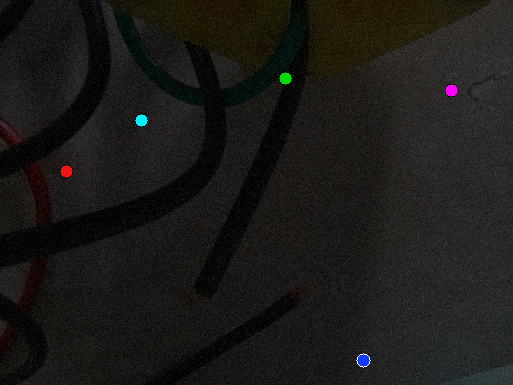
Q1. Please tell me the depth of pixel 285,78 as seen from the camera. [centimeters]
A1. 8.1

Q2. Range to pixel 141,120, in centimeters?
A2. 10.6

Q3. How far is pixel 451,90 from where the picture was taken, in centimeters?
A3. 9.4

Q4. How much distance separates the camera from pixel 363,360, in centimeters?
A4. 10.5

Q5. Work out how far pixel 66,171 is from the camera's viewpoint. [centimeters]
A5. 11.1

